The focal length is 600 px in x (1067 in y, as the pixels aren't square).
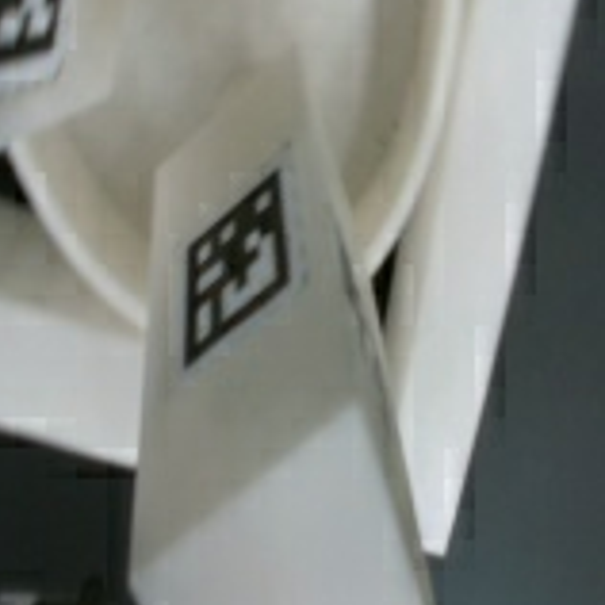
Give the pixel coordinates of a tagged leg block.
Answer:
(269, 434)

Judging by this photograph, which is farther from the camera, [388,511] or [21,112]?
[21,112]

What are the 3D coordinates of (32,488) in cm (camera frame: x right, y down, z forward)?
(-8.2, 3.2, 18.9)

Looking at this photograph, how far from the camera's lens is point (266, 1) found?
144 millimetres

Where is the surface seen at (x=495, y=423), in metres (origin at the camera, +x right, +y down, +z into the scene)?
(0.060, 0.021, 0.184)

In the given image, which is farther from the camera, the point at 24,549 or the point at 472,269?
the point at 24,549

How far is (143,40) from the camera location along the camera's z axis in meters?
0.145

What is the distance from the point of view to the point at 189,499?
8.3 centimetres

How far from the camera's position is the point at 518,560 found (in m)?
0.197

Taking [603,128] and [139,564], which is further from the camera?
[603,128]

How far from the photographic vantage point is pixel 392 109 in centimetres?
14.1

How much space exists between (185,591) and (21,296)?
85mm

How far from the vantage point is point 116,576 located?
0.649 feet

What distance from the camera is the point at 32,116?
0.104m

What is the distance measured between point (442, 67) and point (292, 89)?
3.2 cm

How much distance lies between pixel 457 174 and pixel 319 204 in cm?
4.7

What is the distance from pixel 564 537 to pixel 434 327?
0.281ft

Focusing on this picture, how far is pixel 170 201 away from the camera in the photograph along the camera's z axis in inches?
4.79
